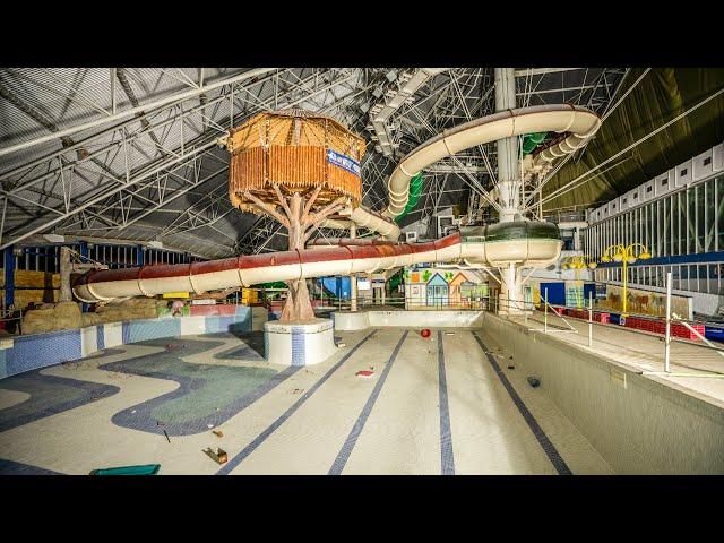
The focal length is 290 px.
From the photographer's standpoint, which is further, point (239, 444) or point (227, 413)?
point (227, 413)

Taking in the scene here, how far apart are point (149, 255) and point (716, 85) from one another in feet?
110

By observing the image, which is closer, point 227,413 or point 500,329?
point 227,413

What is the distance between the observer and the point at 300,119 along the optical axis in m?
9.52

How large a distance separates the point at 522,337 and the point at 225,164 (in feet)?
54.8

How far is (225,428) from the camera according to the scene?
5449 millimetres

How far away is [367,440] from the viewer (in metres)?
4.86

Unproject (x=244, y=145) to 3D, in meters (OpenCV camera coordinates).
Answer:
(-3.83, -4.12, 9.64)

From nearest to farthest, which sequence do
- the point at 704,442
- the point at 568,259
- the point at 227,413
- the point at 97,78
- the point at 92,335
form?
the point at 704,442 < the point at 227,413 < the point at 97,78 < the point at 92,335 < the point at 568,259

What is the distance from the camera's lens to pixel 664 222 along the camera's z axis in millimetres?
17016

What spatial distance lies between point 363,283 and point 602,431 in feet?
73.0

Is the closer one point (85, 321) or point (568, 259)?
point (85, 321)

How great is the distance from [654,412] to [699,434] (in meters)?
0.57

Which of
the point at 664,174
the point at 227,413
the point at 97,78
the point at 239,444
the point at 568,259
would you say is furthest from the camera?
the point at 568,259

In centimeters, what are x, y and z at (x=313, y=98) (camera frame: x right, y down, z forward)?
(-250, -898, 1534)

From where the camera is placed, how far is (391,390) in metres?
7.17

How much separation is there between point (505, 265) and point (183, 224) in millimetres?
20677

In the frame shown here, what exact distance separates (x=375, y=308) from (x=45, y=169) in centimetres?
1757

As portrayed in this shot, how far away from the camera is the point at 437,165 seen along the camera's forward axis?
67.8ft

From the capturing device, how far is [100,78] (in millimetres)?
8789

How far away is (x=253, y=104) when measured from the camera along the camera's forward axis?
13.3m

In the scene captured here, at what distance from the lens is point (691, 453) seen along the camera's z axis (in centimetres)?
302

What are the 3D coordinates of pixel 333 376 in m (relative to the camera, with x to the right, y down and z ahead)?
(-0.83, 3.00, 8.45)
